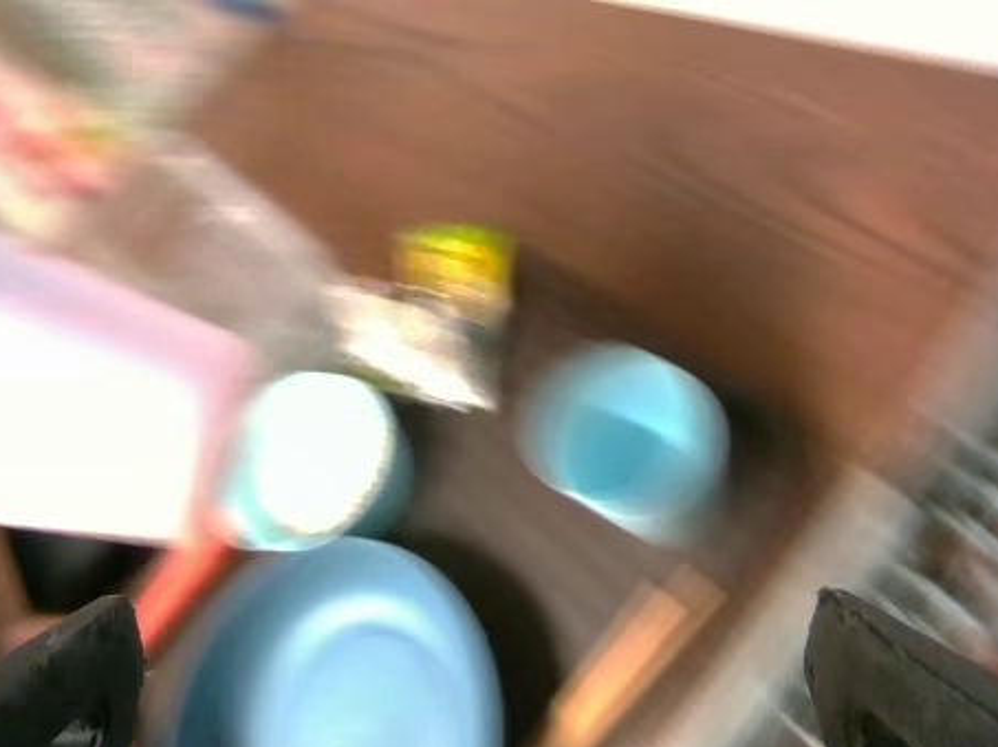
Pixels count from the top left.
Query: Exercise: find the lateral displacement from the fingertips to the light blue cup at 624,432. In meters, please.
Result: 0.070 m to the right, roughly.
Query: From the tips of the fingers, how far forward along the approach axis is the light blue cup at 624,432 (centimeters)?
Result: Roughly 24.0 cm ahead of the tips.
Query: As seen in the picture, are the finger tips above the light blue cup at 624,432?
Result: No.
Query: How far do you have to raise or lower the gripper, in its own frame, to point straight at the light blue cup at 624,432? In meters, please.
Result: Go 0.092 m down.
